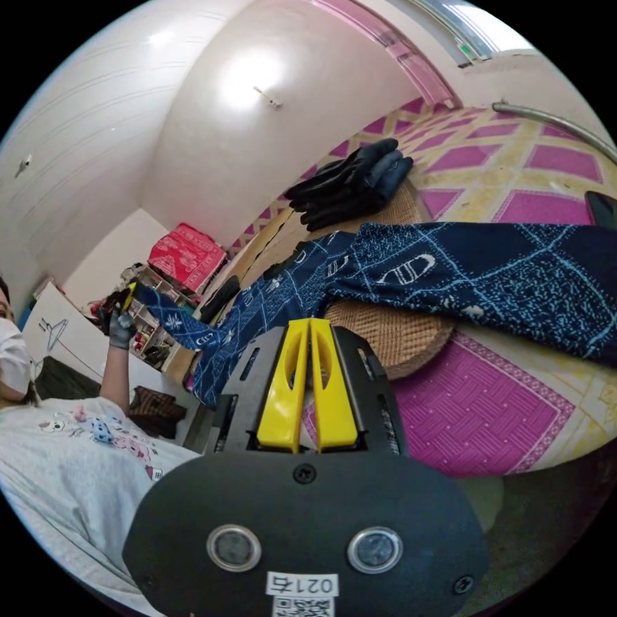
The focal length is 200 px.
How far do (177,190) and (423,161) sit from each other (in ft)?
10.74

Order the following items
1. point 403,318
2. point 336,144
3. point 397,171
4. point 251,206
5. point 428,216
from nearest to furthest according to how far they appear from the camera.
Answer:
point 403,318 < point 428,216 < point 397,171 < point 336,144 < point 251,206

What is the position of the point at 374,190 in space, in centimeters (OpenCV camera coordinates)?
(14.4, -26.3, 38.6)

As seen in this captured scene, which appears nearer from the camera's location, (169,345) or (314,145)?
(314,145)

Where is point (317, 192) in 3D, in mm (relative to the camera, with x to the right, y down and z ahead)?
(25, -327, 511)

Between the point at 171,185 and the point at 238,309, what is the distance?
310.5 cm

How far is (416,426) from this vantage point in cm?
14.8

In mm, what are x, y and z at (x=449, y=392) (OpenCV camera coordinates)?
(131, 75, 145)

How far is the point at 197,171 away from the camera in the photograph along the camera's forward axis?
6.854 ft

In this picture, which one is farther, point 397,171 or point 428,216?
point 397,171

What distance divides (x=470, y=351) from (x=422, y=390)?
61 millimetres

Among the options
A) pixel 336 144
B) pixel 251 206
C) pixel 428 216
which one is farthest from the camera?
pixel 251 206

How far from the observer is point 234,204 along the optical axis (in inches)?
95.63

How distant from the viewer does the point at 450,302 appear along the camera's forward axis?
17.0 centimetres

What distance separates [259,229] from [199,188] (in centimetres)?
109.6

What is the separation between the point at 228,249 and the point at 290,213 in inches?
77.31

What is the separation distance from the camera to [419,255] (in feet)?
0.86

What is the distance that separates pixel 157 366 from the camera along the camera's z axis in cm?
198.7

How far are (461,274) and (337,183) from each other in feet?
1.24

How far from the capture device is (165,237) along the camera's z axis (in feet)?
8.33

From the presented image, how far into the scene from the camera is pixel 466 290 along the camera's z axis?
0.17 meters

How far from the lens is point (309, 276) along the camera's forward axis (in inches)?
18.66

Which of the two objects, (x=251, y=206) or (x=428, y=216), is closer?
(x=428, y=216)
